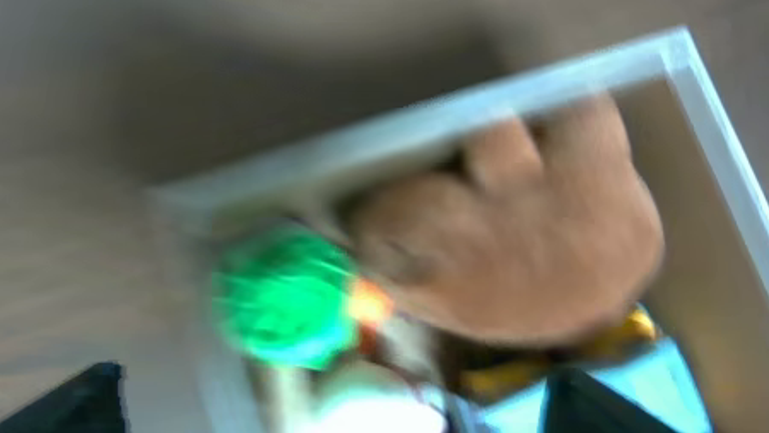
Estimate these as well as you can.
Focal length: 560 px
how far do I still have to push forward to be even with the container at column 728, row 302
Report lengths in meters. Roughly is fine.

0.10 meters.

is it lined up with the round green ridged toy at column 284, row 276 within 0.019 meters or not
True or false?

False.

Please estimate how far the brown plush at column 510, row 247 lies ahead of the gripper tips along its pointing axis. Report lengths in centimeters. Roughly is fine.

10 centimeters.

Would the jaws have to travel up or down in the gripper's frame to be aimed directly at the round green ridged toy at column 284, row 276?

Down.

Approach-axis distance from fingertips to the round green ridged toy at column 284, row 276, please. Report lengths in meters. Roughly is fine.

0.10 meters.

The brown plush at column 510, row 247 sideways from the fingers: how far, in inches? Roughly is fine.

Right 3 inches.

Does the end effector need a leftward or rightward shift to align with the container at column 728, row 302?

Right.

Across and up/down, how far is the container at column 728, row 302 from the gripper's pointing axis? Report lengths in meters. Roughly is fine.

Right 0.16 meters and down 0.06 meters.

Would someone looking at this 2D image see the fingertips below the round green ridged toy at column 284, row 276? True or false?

True.

